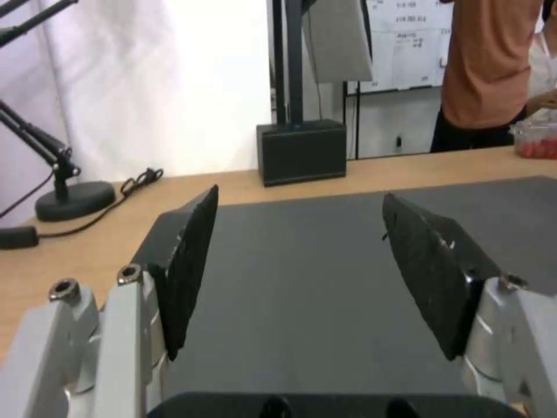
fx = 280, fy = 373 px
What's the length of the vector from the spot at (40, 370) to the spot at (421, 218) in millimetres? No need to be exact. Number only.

124

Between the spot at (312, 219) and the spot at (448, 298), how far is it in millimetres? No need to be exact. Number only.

391

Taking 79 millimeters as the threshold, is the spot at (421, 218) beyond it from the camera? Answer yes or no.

yes

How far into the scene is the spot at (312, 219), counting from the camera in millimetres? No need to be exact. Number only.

488

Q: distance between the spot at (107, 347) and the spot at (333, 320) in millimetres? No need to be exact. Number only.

247

